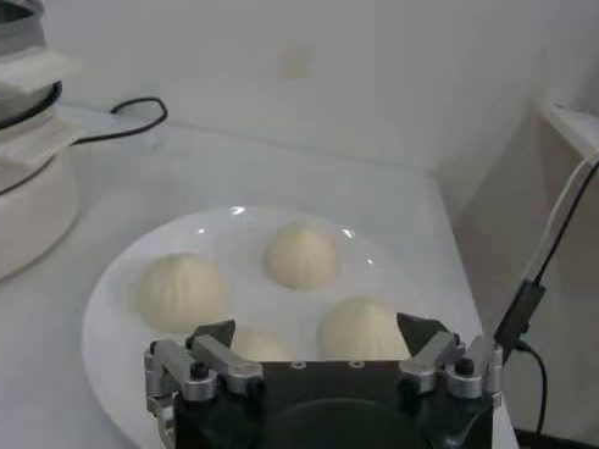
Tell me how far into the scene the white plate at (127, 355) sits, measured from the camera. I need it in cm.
32.9

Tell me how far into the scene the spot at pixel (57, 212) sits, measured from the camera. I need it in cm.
43.1

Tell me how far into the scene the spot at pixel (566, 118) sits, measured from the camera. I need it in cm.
55.7

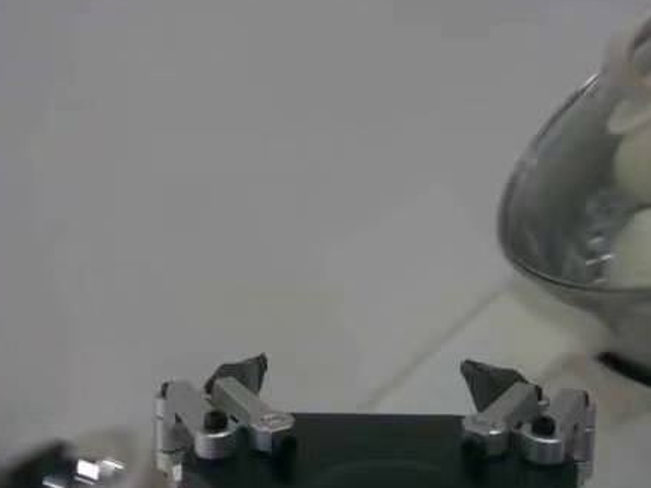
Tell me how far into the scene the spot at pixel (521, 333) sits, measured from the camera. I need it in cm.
56.8

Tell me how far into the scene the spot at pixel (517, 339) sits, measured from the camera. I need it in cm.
56.8

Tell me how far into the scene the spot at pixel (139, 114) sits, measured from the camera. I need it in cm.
58.4

